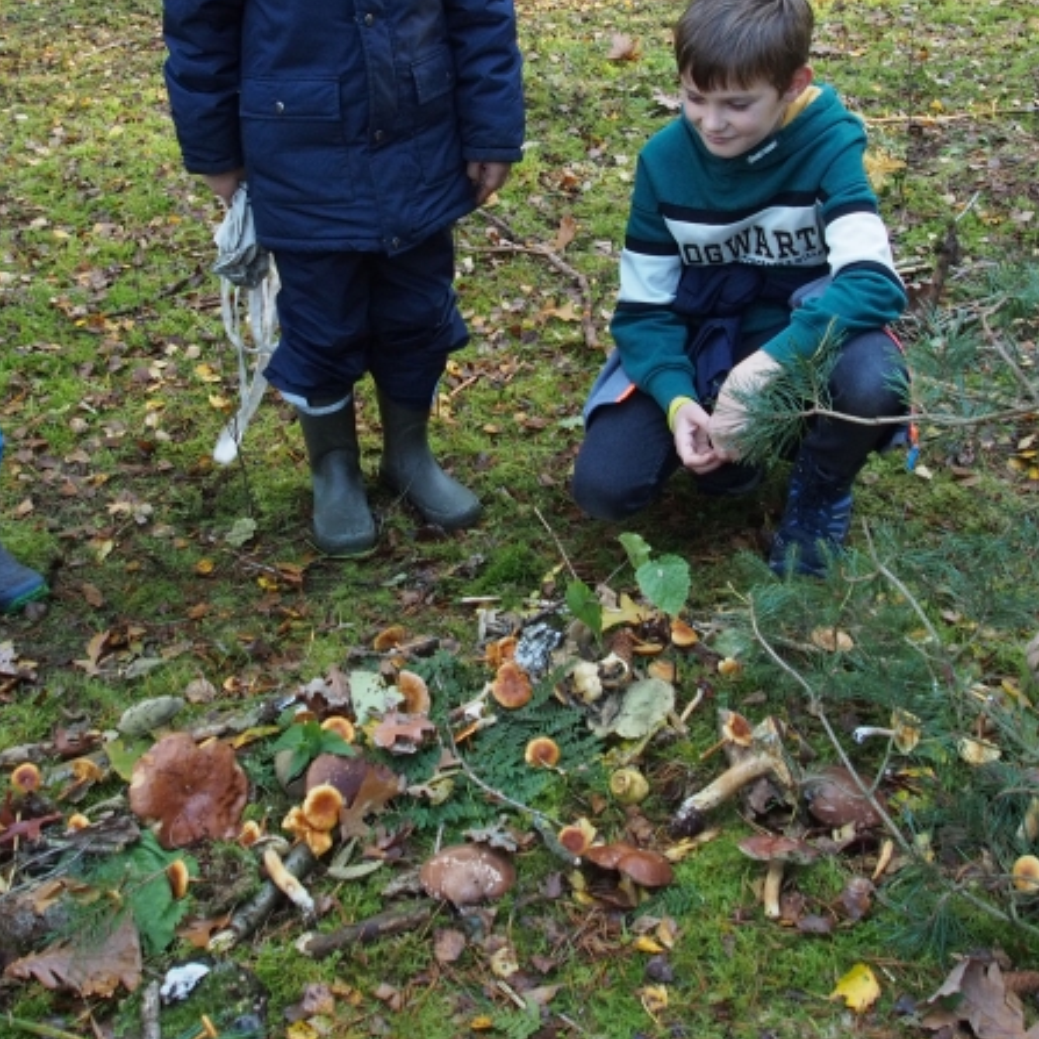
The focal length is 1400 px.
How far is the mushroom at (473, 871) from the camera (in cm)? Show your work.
Edges: (420, 881), (515, 870)
Real span: about 19.2 cm
Span in the image = sqrt((515 - 420)^2 + (881 - 870)^2) = 96 px
Distance = focal length * real span / span in the image = 1400 * 19.2 / 96 = 280.0 cm
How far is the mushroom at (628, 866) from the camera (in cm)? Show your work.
Edges: (589, 847), (671, 882)
Real span: about 17.7 cm
Span in the image = sqrt((671 - 589)^2 + (882 - 847)^2) = 89 px
Distance = focal length * real span / span in the image = 1400 * 17.7 / 89 = 278.4 cm
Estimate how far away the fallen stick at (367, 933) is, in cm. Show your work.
Edges: (300, 951), (436, 909)
Real span: about 27.8 cm
Span in the image = sqrt((436 - 300)^2 + (951 - 909)^2) = 142 px
Distance = focal length * real span / span in the image = 1400 * 27.8 / 142 = 274.1 cm
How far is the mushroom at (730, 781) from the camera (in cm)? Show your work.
Edges: (671, 823), (789, 767)
Real span: about 27.3 cm
Span in the image = sqrt((789 - 671)^2 + (823 - 767)^2) = 131 px
Distance = focal length * real span / span in the image = 1400 * 27.3 / 131 = 291.8 cm
